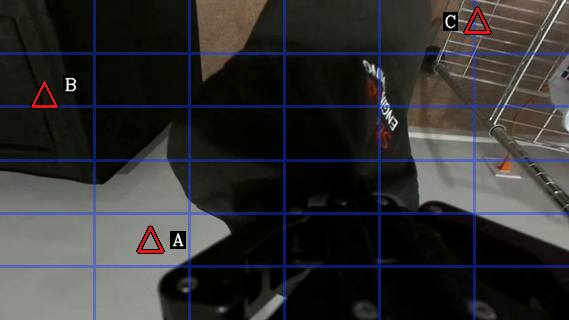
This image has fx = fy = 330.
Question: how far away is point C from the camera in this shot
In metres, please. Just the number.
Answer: 1.014

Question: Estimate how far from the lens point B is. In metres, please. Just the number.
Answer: 0.643

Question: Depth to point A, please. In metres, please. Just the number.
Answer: 0.788

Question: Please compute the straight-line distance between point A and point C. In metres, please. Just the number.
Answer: 1.137

